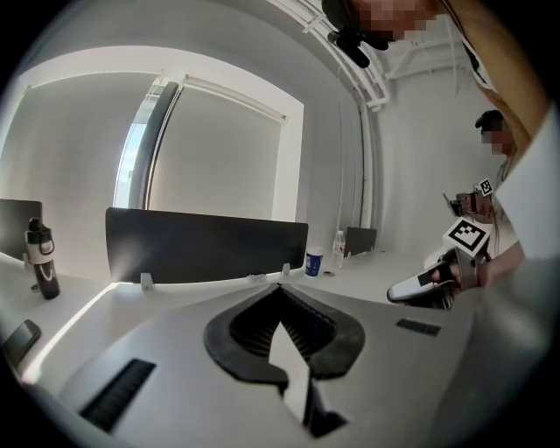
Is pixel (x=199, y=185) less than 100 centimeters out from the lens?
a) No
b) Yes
b) Yes
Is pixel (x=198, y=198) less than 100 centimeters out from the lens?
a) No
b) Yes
b) Yes
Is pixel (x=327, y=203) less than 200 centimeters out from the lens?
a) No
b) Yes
b) Yes
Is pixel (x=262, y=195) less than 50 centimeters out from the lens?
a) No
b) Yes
a) No
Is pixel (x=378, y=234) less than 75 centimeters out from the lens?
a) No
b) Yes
a) No
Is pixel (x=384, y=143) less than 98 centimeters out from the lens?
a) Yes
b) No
b) No
